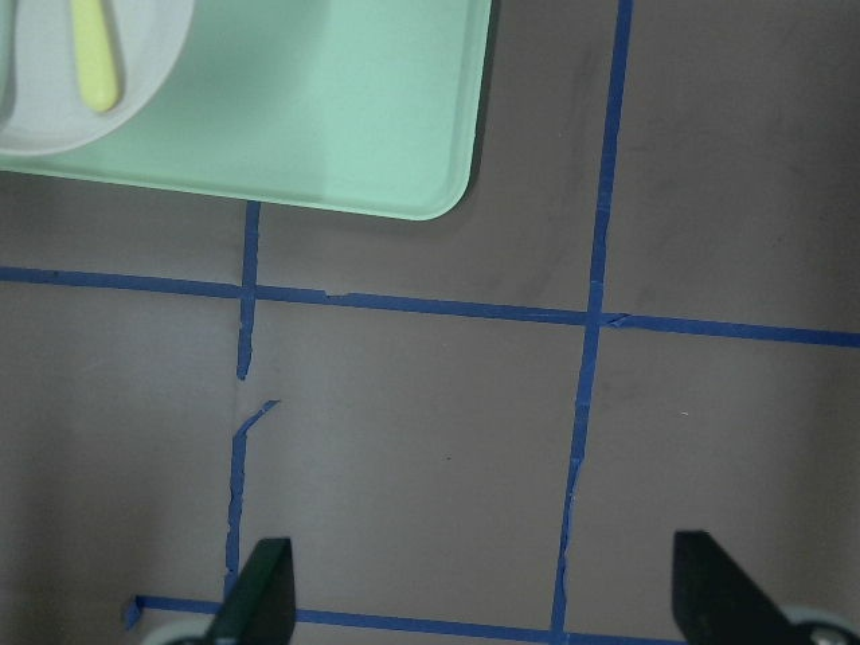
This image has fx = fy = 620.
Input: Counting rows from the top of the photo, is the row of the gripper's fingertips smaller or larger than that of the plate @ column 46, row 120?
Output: larger
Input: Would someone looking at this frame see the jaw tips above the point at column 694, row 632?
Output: yes
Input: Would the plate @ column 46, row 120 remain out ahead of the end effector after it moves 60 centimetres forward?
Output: no
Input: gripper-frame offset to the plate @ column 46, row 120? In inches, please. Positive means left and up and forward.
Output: [+11.0, +6.7, +11.2]
